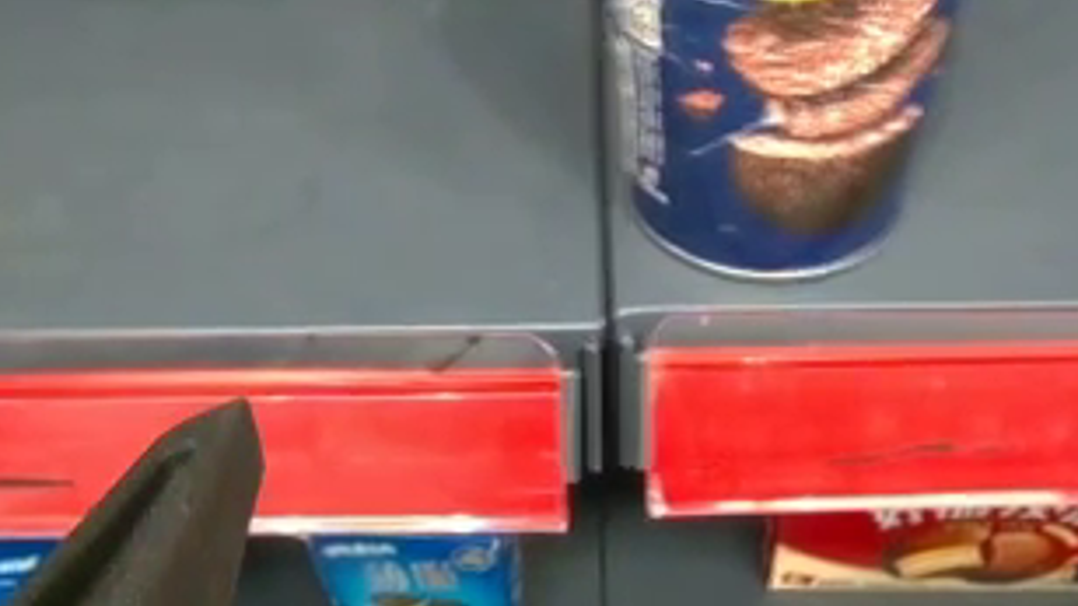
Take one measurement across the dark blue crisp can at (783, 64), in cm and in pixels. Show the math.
Actual size ≈ 6.6 cm
Endpoints: (614, 64), (939, 64)
Size in the image = 939 − 614 = 325 px
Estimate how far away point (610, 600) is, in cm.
61.5
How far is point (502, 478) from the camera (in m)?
0.266
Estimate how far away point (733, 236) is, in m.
0.251
